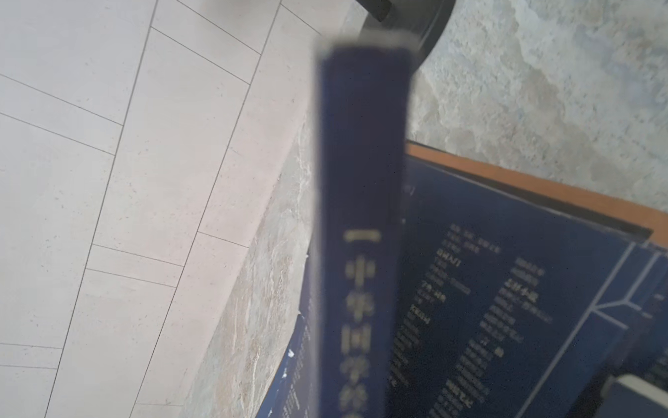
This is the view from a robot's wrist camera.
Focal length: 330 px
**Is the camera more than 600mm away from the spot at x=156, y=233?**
nope

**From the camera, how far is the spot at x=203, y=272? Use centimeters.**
about 51.7cm

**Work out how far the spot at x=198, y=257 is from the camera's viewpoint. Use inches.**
about 20.0in

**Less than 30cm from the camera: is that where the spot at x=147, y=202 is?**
nope

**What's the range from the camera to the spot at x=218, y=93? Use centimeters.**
about 45.6cm

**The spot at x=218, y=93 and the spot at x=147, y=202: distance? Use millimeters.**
about 165mm

